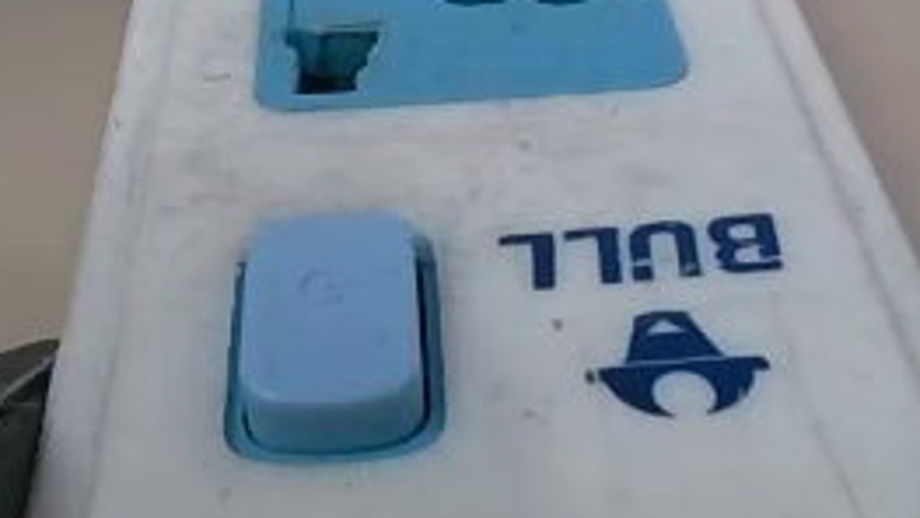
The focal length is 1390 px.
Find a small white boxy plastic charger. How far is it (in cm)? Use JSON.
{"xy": [526, 491], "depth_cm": 7.5}
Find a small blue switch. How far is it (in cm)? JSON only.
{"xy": [334, 376], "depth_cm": 7.8}
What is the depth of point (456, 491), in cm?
7.6
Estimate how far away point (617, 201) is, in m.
0.093
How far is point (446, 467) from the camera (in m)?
0.077
